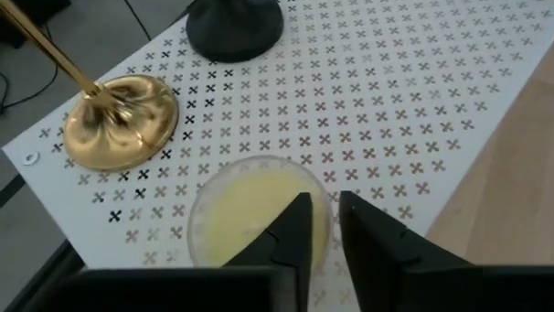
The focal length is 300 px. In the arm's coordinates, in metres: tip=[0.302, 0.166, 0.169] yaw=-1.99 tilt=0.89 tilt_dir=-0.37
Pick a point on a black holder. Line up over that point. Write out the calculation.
Black holder: at (234, 19)
Spot straight below the gripper: (320, 228)
Offset right in the image ~ -0.050 m
Offset up in the image ~ 0.128 m
Image right, in the arm's axes = (cos(yaw), sin(yaw)) = (cos(-1.99), sin(-1.99)) = (-0.407, -0.913)
Image up, in the arm's axes = (-sin(yaw), cos(yaw)) = (0.913, -0.407)
Move = offset right * image right + offset up * image up = -0.050 * (-0.407, -0.913) + 0.128 * (0.913, -0.407) = (0.137, -0.006) m
Goal = tip + move = (0.302, 0.166) + (0.137, -0.006) = (0.439, 0.160) m
Distance to move = sqrt(0.137**2 + (-0.006)**2) = 0.137 m
Already lined up (within 0.02 m)? 0.137 >= 0.02, so no
